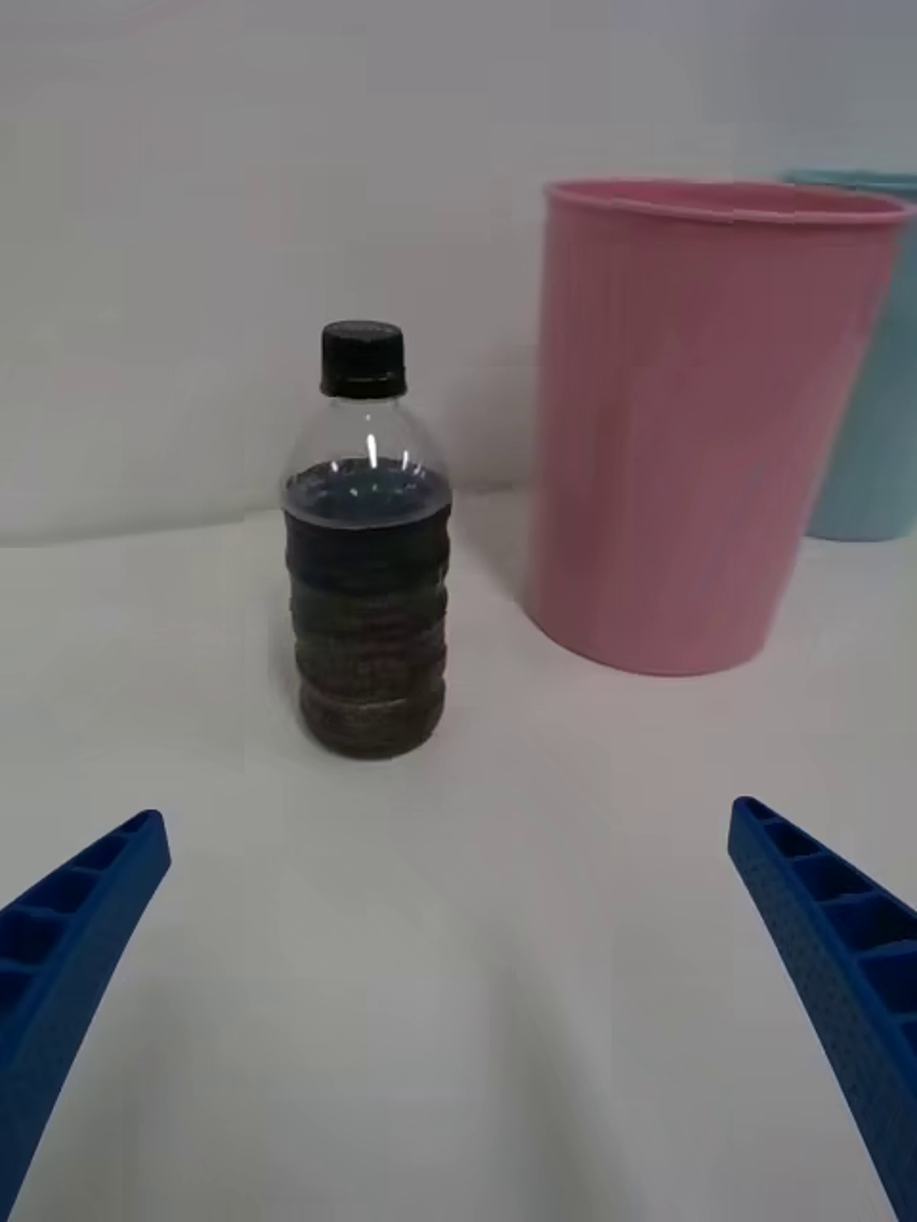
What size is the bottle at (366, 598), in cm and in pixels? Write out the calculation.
Real span ≈ 18.5 cm
Edge pixels: (366, 321), (366, 758)
Span in the image = 758 − 321 = 437 px
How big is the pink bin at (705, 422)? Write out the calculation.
Real span ≈ 26.8 cm
Edge pixels: (696, 674), (727, 184)
Span in the image = √((727 − 696)² + (674 − 184)²) = 491 px
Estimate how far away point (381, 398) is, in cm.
27.6
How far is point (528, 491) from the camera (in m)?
0.594
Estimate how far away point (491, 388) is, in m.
0.552
